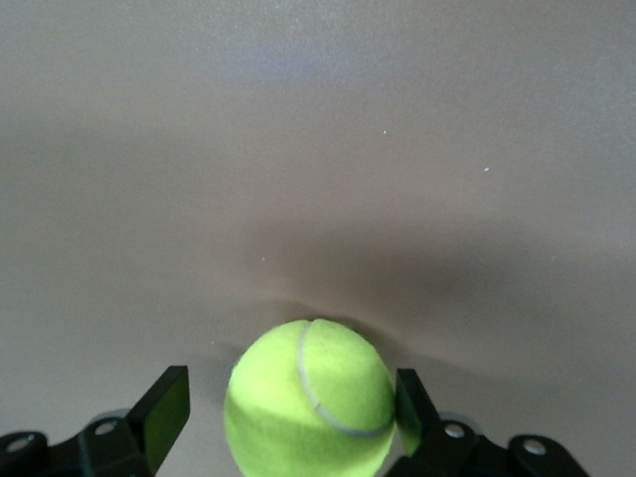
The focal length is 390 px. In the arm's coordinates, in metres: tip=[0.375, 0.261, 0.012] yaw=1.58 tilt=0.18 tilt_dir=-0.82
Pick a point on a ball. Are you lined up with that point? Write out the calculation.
Ball: pixel (311, 397)
Going straight down, the gripper lands at: (295, 380)
Gap right in the image ≈ 0.012 m
Gap up in the image ≈ 0.017 m, ignoring height (the point only appears below the landing spot because of the viewpoint)
Image right, in the arm's axes = (cos(yaw), sin(yaw)) = (cos(1.58), sin(1.58)) = (-0.009, 1.000)
Image up, in the arm's axes = (-sin(yaw), cos(yaw)) = (-1.000, -0.009)
Move = gap right · image right + gap up · image up = 0.012 · (-0.009, 1.000) + 0.017 · (-1.000, -0.009) = (-0.017, 0.012) m
Goal = tip + move = (0.375, 0.261) + (-0.017, 0.012) = (0.358, 0.273) m
Distance to move = √((-0.017)² + 0.012²) = 0.021 m
Lined up (within 0.02 m)? 0.021 ≥ 0.02, so no
